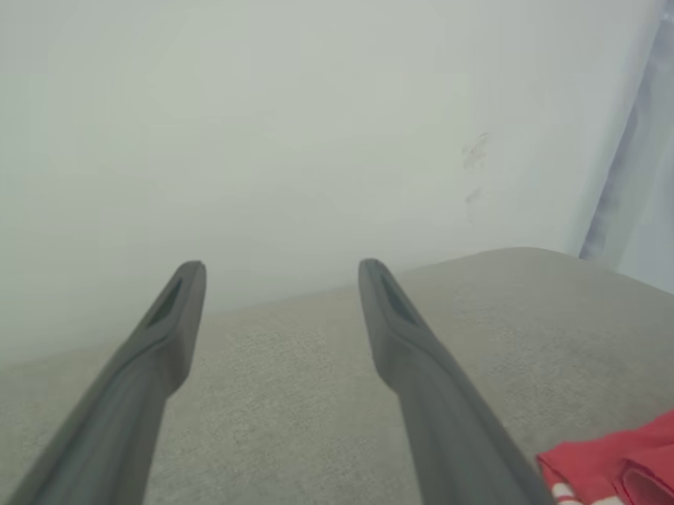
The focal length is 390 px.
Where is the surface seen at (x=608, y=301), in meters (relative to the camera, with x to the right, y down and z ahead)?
(0.308, 0.056, 0.470)

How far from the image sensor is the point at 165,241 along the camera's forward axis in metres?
0.51

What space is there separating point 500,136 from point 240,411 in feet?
2.33

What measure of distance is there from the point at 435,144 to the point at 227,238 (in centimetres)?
39.6

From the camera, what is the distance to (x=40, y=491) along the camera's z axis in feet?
0.16

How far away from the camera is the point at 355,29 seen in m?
0.54

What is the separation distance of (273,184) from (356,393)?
35.1 centimetres

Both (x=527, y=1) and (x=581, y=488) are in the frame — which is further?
(x=527, y=1)

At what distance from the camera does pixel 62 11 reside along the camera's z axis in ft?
1.18

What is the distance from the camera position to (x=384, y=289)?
0.10 meters

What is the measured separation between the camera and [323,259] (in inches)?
26.11

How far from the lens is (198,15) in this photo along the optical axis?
427 millimetres

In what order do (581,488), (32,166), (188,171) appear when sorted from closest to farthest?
(581,488) → (32,166) → (188,171)

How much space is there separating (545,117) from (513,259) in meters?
0.42

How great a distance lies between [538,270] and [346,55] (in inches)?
15.46

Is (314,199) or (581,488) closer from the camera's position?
(581,488)

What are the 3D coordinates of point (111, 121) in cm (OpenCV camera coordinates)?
(-26.0, -15.2, 42.1)

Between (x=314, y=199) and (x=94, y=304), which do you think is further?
(x=314, y=199)

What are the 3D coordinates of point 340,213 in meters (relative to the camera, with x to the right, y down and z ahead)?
(0.004, -0.066, 0.644)

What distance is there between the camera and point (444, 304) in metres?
0.44

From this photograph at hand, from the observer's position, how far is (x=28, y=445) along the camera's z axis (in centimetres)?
23.2

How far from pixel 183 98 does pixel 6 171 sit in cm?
21.2

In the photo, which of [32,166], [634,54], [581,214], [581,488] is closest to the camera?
[581,488]
